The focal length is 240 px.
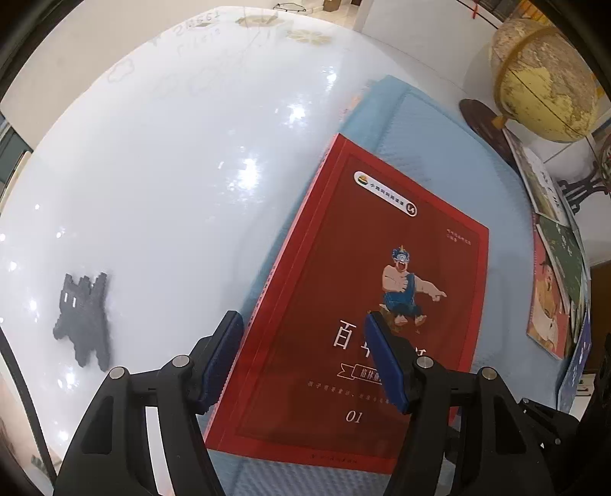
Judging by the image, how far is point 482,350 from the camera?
15.2 centimetres

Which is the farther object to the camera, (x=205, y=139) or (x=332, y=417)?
(x=205, y=139)

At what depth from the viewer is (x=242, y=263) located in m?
0.153

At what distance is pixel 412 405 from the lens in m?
0.064

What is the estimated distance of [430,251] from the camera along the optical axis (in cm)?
17.1

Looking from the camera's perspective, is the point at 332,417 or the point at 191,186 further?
the point at 191,186

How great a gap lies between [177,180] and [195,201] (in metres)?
0.028

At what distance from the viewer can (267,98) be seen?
0.198 m

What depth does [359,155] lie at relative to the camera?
7.32 inches

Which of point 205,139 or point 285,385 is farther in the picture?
point 205,139

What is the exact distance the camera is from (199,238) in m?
0.153

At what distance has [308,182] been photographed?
6.90 inches

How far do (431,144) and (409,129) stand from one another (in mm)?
29

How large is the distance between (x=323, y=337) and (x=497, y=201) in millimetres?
261

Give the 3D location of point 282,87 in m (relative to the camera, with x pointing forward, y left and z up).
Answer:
(0.206, 0.021, 0.179)

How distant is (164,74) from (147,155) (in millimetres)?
150

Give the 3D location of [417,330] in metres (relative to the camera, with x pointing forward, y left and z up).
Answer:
(0.150, -0.084, -0.056)

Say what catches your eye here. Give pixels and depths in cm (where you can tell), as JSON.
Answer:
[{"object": "globe", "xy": [546, 80]}, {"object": "light blue textured mat", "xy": [420, 126], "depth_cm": 21.4}, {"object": "red book", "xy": [367, 267], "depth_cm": 15.8}, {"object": "glossy white table", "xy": [172, 172], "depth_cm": 16.4}]
